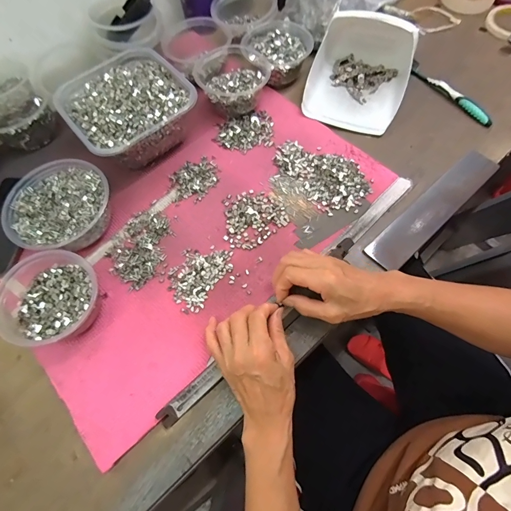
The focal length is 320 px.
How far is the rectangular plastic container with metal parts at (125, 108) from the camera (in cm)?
49.9
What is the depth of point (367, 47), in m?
0.469
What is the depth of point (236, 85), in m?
0.497
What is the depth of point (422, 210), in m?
0.449
